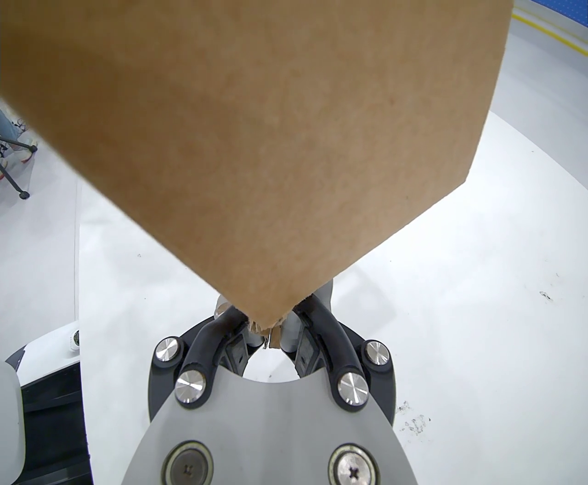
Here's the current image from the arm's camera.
Estimate the camera's range to the point at (x=169, y=395). [centimetres] No need to be exact.
6 centimeters.
What's the z-distance of the point at (x=44, y=391) from the camera in centimetres? No need to be exact.
51 centimeters.
Give me the depth of the point at (x=456, y=290). [centimetres] No need to be exact.
20 centimeters.
Tell me the distance between the point at (x=44, y=391) and the point at (x=456, y=290). [centimetres] No need to be exact.
86 centimeters.
Which is closer to the camera if you compare the point at (x=136, y=297) and the point at (x=62, y=272)?
The point at (x=136, y=297).
Depth estimate for the point at (x=57, y=279), please. [centimetres] No need to be exact.
104 centimeters.
Please report the distance between the lens and the point at (x=46, y=277). [centimetres] No need to be exact.
106 centimeters.
